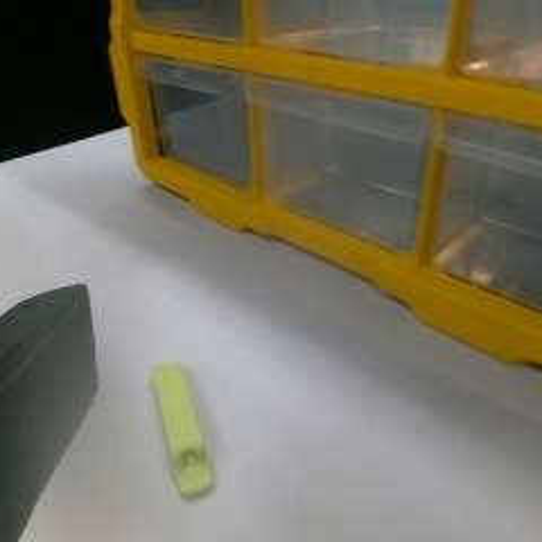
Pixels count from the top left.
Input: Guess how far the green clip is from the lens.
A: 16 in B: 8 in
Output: B
